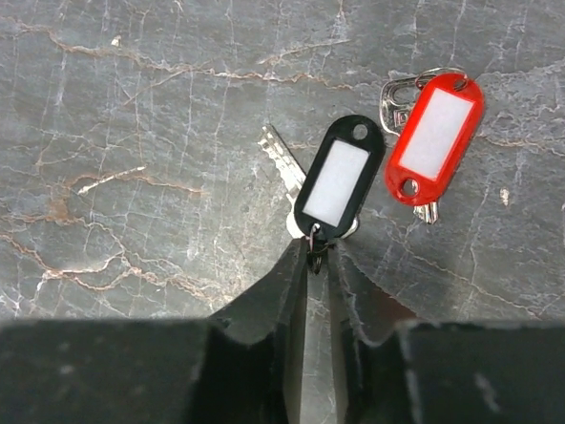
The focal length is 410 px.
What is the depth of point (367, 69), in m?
0.154
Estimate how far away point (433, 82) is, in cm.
14.5
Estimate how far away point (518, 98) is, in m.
0.143
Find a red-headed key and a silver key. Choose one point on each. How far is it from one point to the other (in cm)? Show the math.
Red-headed key: at (440, 127), depth ≈ 14.3 cm
Silver key: at (271, 141), depth ≈ 16.0 cm
Gap in the image plane ≈ 6.0 cm
Depth gap = 16.0 - 14.3 = 1.7 cm
Distance = sqrt(gap in the image plane^2 + depth gap^2) = sqrt(6.0^2 + 1.7^2) = 6.2 cm
